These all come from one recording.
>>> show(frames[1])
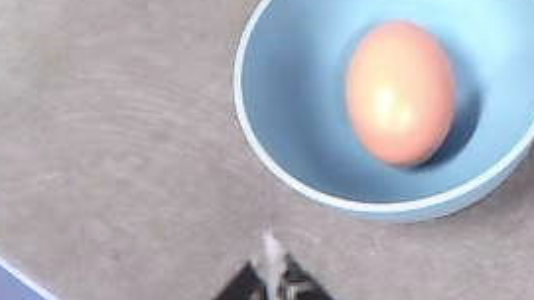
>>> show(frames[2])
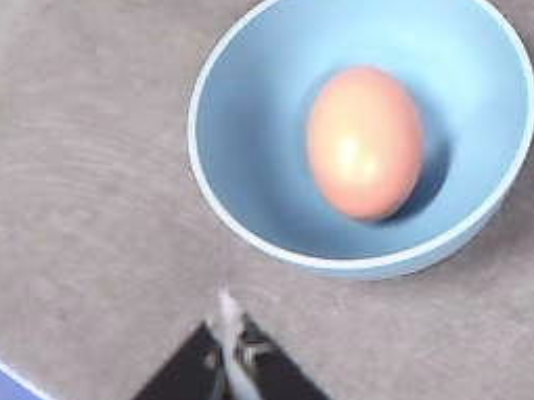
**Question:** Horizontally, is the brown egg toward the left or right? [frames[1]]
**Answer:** Right.

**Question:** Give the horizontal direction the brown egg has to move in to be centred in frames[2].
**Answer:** Left.

